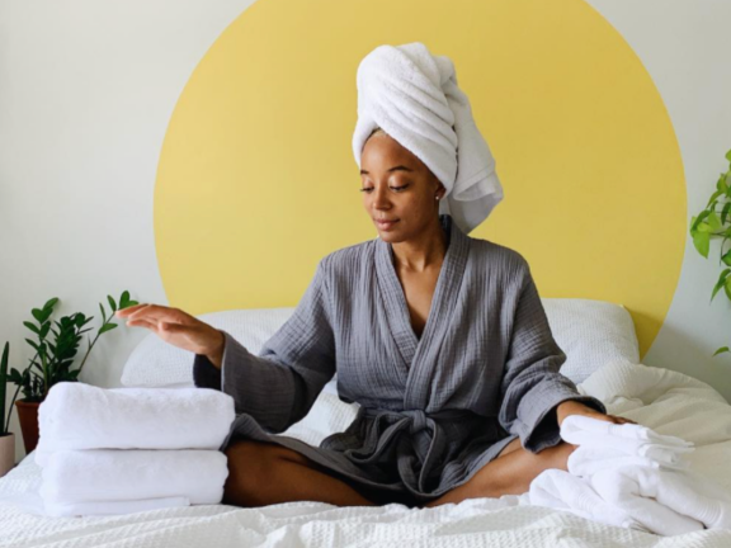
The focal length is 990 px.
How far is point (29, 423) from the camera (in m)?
2.871
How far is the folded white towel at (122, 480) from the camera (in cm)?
145.8
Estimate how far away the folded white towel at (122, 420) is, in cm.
149.1
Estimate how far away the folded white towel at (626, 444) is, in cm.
138.1
